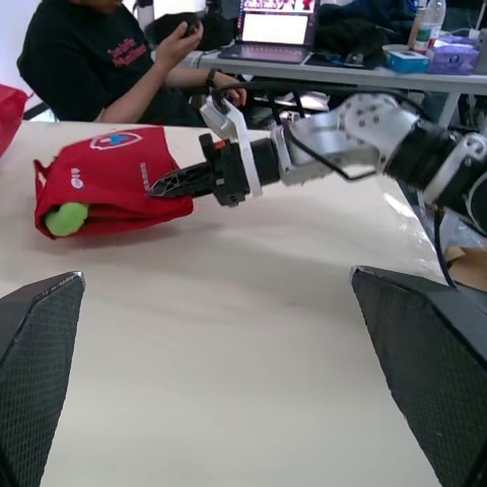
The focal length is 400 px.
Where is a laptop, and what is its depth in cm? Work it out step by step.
Pixel: (276, 29)
Endpoints: (238, 27), (313, 32)
Size in pixels = √((313 - 238)² + (32 - 27)²) = 75 px
True size ≈ 24.1 cm
Depth = focal length × true size / size in pixels = 400 × 24.1 / 75 = 128.5 cm
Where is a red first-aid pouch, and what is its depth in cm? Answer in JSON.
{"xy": [107, 171], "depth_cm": 42.0}
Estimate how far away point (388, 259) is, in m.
0.400
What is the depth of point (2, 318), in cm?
7.0
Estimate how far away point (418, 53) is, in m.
1.078
